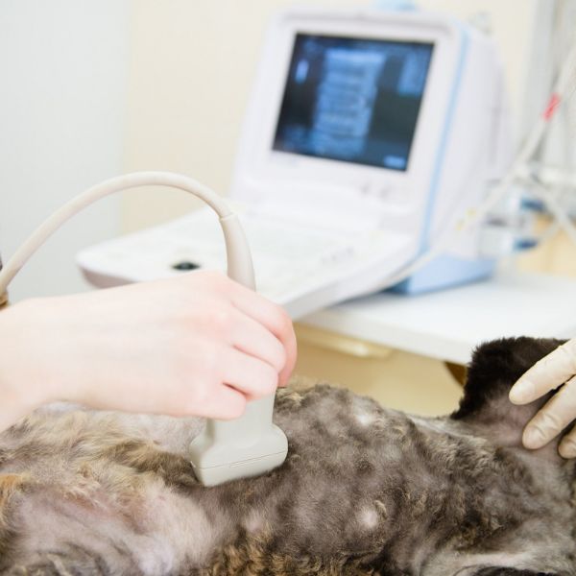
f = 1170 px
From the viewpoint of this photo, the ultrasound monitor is 5.0ft away.
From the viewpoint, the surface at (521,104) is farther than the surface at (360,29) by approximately 1.0ft.
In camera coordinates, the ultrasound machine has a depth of 5.1ft.
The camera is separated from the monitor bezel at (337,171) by 5.1ft.
